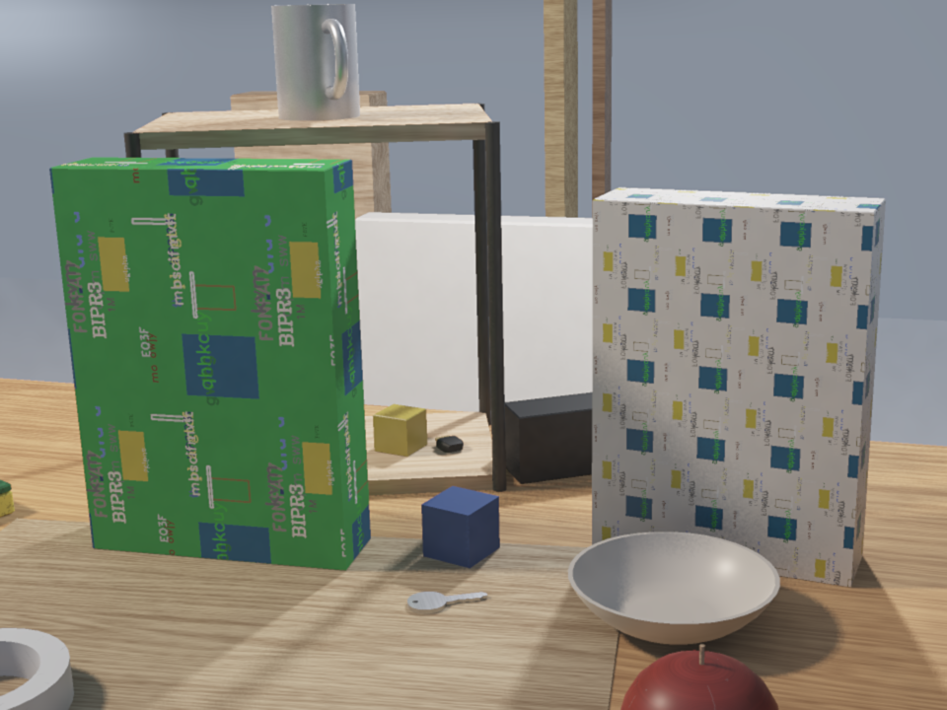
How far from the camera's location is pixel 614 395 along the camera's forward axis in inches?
36.25

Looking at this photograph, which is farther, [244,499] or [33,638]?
[244,499]

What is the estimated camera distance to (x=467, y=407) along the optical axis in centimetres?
223.8

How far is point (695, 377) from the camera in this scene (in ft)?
2.924

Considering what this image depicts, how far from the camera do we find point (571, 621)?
84.5 centimetres

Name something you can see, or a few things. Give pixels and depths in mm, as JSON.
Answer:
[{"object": "mug", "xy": [316, 61], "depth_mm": 1022}, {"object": "plug", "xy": [449, 444], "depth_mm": 1120}]

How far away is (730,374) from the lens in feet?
2.888

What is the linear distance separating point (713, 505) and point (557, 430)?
202 mm

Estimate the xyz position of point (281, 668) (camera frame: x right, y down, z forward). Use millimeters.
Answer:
(-119, 195, 796)

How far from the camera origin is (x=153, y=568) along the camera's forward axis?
940mm

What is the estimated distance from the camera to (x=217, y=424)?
0.920 metres

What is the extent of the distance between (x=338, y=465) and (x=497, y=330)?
7.75 inches

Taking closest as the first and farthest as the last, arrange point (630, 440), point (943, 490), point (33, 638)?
point (33, 638)
point (630, 440)
point (943, 490)

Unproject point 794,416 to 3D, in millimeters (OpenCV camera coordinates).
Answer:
(218, 42, 869)

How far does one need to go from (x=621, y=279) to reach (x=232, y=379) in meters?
0.284

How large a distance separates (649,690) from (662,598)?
0.234 metres

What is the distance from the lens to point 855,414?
33.54 inches

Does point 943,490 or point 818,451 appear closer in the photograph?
point 818,451
